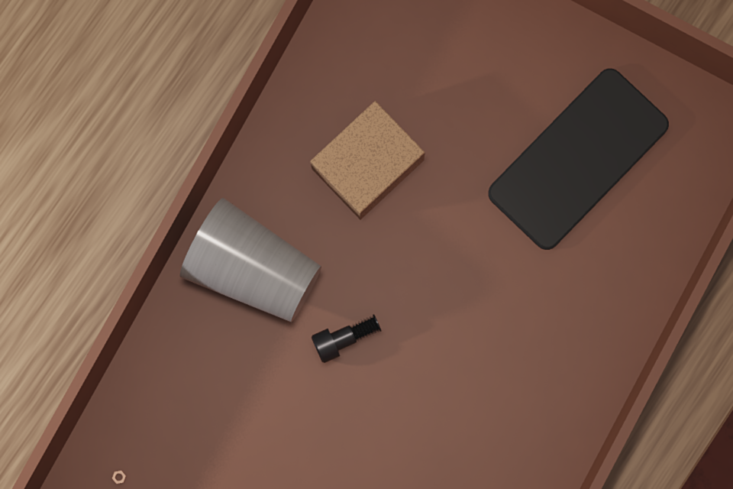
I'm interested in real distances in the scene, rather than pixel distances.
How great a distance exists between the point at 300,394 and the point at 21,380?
22.8 cm

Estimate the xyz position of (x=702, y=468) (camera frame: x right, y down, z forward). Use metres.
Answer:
(0.384, 0.256, 2.217)

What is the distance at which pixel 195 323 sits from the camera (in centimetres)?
158.6

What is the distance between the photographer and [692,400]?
1.579 m

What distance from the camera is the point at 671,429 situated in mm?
1576

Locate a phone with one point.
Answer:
[578,159]

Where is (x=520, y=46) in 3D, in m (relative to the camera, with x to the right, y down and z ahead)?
(0.128, -0.165, 1.613)

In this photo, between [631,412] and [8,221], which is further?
[8,221]

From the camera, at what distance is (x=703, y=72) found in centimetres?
160.9

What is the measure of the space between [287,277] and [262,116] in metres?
0.157

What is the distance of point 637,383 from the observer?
1.556 metres

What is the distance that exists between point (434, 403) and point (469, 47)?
0.972 feet

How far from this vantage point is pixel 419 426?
1574mm

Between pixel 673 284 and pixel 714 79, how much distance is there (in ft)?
0.573

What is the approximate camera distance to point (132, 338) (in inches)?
62.40

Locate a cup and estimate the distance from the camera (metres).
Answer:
(249, 263), 1.525 metres

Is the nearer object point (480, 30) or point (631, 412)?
point (631, 412)

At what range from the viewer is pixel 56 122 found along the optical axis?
1.611 m
